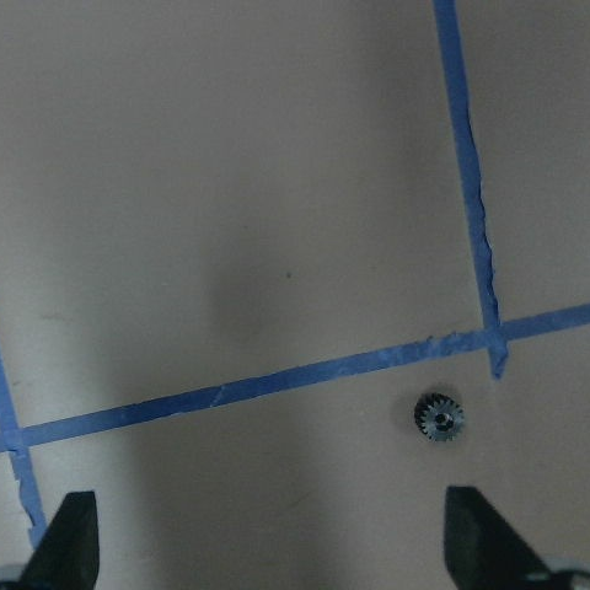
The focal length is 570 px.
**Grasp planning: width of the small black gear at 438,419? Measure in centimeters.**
2.6 centimeters

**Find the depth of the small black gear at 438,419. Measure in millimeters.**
281 millimeters

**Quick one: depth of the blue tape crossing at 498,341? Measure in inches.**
11.0 inches

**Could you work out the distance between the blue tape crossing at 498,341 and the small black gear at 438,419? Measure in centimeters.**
4.8 centimeters

